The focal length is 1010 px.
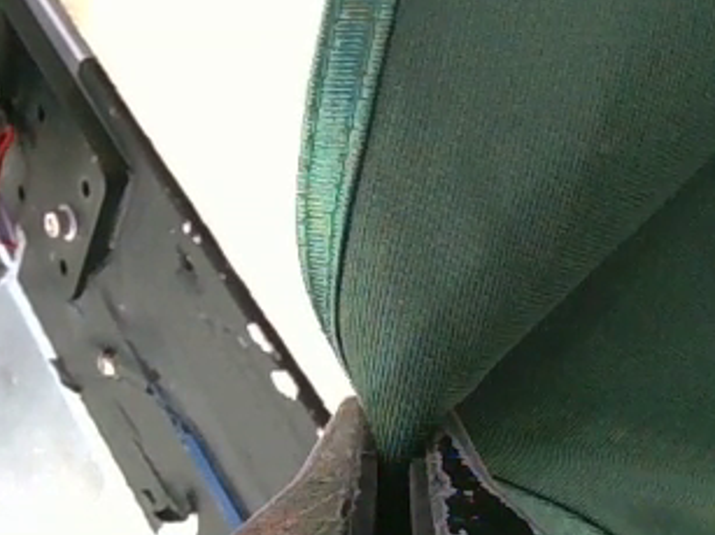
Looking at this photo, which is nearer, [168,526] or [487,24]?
[487,24]

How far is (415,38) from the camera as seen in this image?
125 millimetres

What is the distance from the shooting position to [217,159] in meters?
0.309

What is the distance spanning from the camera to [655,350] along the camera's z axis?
0.169 metres

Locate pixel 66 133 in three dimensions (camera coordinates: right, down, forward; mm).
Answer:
(-101, -47, 362)

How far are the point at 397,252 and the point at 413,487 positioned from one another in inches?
1.25

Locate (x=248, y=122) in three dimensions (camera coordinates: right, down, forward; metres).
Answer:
(-0.031, -0.042, 0.293)

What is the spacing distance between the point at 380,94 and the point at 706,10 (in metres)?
0.050

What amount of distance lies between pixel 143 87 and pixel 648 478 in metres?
0.225

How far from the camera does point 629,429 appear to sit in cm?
17.4

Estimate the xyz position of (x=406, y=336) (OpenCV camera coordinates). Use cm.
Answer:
(0.6, 0.8, 12.4)

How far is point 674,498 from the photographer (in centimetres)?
17.3

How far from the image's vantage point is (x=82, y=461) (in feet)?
1.356

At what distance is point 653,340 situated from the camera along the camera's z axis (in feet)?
0.555

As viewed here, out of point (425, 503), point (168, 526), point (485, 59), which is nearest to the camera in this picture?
point (425, 503)

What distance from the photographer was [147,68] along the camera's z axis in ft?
1.091

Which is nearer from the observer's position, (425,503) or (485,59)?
(425,503)

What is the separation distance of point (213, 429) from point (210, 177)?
0.083m

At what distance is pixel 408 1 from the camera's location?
125mm

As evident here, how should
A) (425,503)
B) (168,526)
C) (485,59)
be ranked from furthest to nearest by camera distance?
(168,526), (485,59), (425,503)

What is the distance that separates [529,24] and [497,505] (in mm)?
64

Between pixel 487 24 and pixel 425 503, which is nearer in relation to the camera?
pixel 425 503

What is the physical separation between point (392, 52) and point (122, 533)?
0.316m
